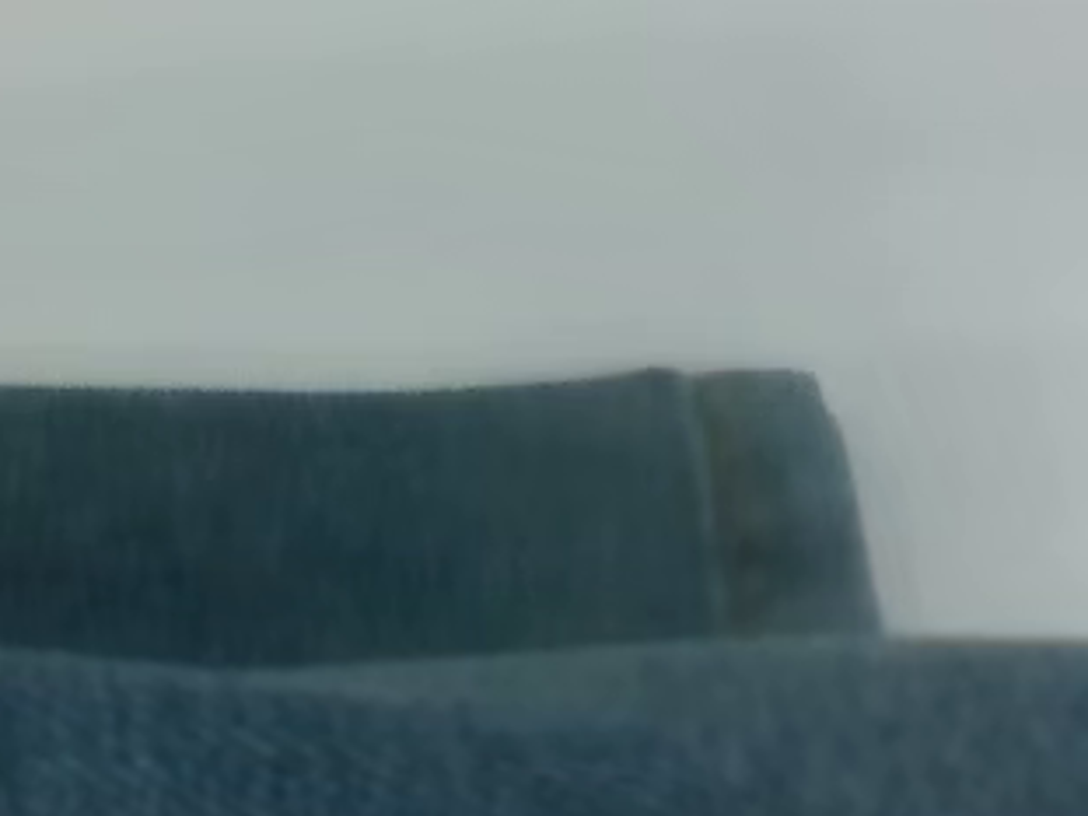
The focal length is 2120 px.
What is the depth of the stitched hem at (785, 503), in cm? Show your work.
Physical size ≈ 1.8 cm
Edge pixels: (712, 516), (850, 493)
Apparent size = √((850 − 712)² + (516 − 493)²) = 140 px
Distance from the camera = focal length × physical size ÷ apparent size = 2120 × 1.8 ÷ 140 = 27.3 cm
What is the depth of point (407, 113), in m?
0.306
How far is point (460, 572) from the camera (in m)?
0.271
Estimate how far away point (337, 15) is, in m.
0.315
